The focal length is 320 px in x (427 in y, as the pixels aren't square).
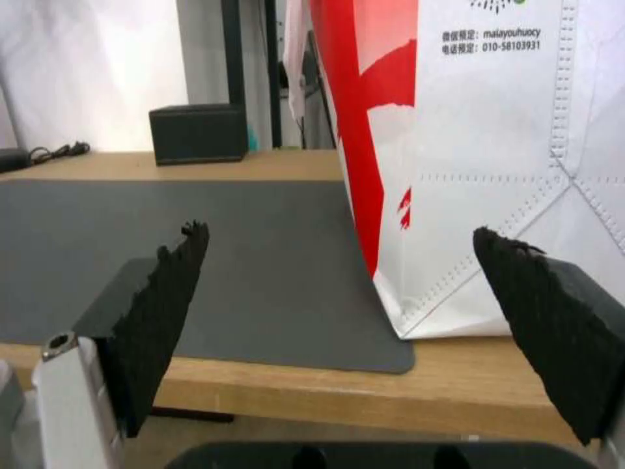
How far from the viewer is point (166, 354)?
3.90 inches

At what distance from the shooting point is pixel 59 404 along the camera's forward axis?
0.07 m

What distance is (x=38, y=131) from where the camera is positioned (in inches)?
37.51

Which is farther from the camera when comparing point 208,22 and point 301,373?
point 208,22

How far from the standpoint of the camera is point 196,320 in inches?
12.63

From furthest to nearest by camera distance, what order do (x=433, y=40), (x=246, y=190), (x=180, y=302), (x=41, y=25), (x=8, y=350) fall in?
(x=41, y=25) → (x=246, y=190) → (x=8, y=350) → (x=433, y=40) → (x=180, y=302)

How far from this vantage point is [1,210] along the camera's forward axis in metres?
0.56

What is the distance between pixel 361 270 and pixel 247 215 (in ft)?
0.73

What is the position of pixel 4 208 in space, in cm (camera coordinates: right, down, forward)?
(-55.5, -3.6, 56.1)

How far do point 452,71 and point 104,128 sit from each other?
1023 mm

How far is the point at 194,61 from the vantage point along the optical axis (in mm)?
920

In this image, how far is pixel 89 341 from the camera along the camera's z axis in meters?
0.08

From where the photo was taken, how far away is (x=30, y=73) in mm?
909

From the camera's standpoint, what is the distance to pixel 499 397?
0.807 feet

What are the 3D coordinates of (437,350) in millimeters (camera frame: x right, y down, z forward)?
(112, 78, 283)

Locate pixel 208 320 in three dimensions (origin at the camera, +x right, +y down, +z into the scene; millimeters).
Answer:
(-108, 66, 323)

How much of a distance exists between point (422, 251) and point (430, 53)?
112mm

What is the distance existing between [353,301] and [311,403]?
0.10 meters

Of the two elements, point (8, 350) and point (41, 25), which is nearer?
point (8, 350)

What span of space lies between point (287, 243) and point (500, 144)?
0.927ft

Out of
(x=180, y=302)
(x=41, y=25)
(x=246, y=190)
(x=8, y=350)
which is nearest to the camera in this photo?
(x=180, y=302)

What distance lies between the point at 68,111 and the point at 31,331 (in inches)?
32.93

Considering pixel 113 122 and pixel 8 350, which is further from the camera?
pixel 113 122
